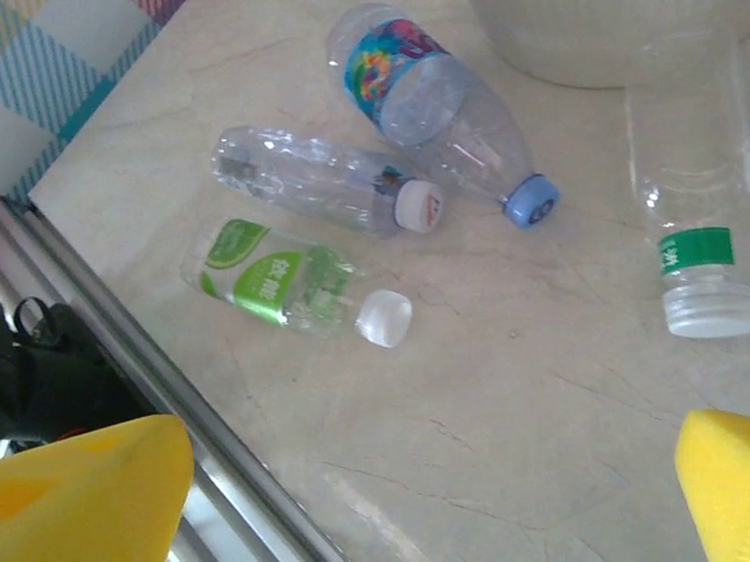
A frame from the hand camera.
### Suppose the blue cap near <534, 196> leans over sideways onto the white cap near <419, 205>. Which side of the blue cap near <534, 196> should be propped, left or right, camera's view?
left

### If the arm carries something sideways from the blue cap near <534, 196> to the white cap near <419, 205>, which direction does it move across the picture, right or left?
left

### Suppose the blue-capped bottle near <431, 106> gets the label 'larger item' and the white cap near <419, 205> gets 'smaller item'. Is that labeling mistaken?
no

